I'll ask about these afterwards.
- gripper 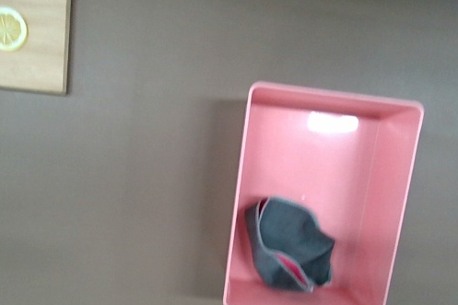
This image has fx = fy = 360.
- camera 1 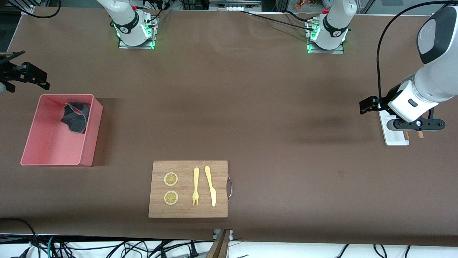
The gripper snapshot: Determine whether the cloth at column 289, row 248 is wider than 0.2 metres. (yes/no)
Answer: No
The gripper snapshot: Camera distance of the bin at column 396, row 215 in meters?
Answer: The depth is 0.526 metres.
